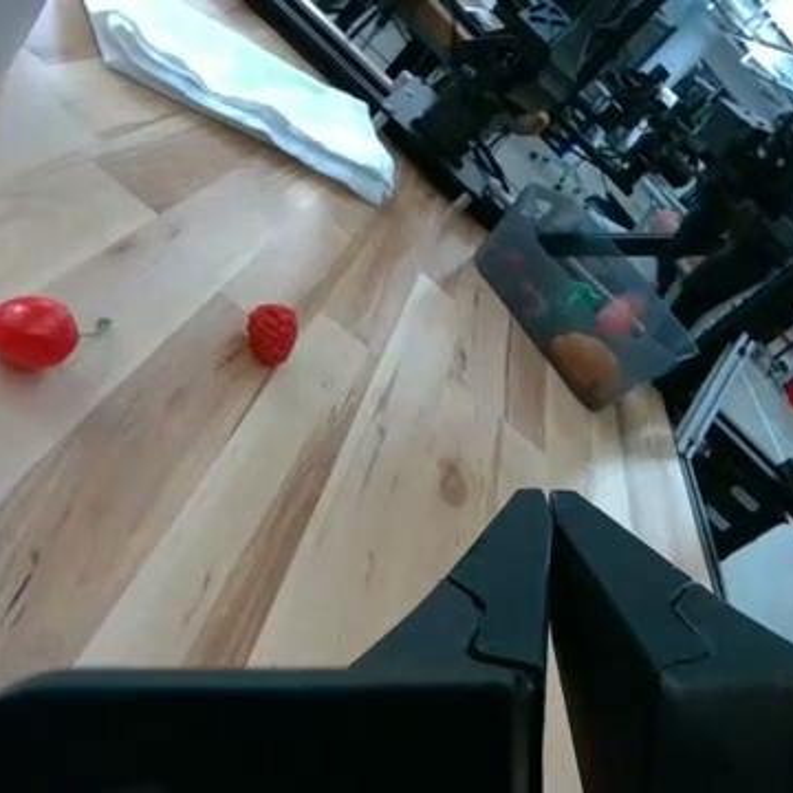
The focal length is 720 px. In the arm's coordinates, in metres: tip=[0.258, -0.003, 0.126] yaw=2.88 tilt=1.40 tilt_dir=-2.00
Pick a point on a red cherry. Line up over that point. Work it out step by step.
Red cherry: at (31, 327)
Going straight down, the gripper lands: below the image
Gap right in the image ≈ -0.097 m
Gap up in the image ≈ 0.122 m
Image right, in the arm's axes = (cos(yaw), sin(yaw)) = (cos(2.88), sin(2.88)) = (-0.966, 0.259)
Image up, in the arm's axes = (-sin(yaw), cos(yaw)) = (-0.259, -0.966)
Move = gap right * image right + gap up * image up = -0.097 * (-0.966, 0.259) + 0.122 * (-0.259, -0.966) = (0.062, -0.143) m
Target = tip + move = (0.258, -0.003) + (0.062, -0.143) = (0.320, -0.146) m
Length of the move = sqrt(0.062^2 + (-0.143)^2) = 0.156 m
Lined up to begin with (within 0.02 m)? 0.156 >= 0.02, so no
